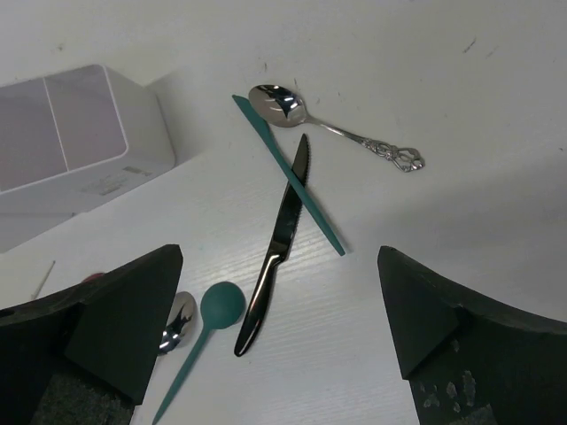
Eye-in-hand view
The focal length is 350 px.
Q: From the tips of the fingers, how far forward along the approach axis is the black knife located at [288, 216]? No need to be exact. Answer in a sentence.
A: Along where the gripper points, the separation between its tips and the black knife located at [288, 216] is 12 centimetres.
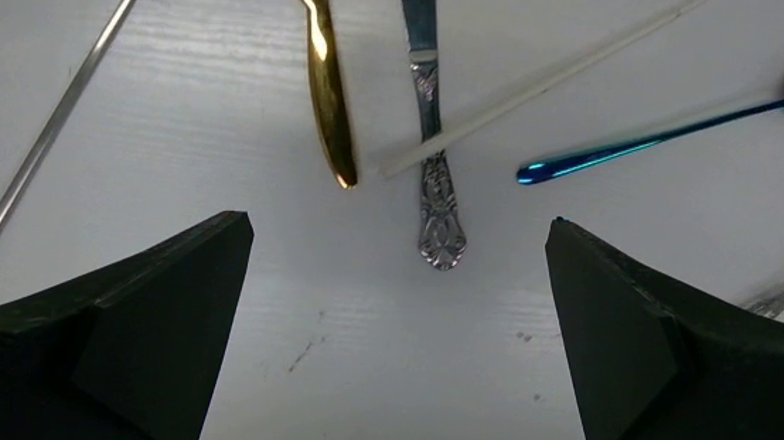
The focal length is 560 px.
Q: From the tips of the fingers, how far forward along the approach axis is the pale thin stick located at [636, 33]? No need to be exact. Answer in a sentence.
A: Along where the gripper points, the separation between its tips and the pale thin stick located at [636, 33] is 17 centimetres.
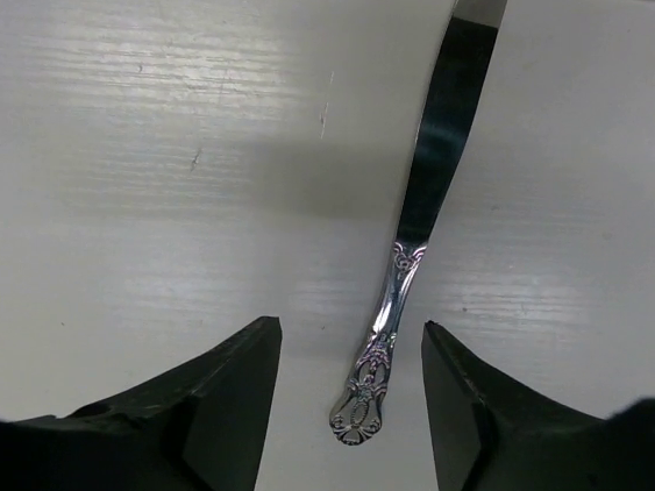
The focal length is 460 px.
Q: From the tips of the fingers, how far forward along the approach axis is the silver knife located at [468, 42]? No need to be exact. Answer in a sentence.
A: Along where the gripper points, the separation between its tips and the silver knife located at [468, 42] is 9 centimetres.
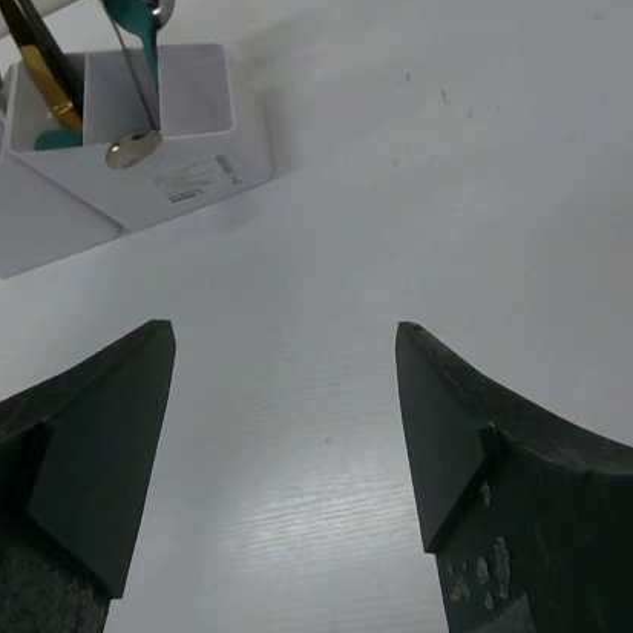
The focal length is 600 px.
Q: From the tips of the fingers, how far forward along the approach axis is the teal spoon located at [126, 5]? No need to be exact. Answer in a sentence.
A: Along where the gripper points, the separation between its tips and the teal spoon located at [126, 5] is 34 centimetres.
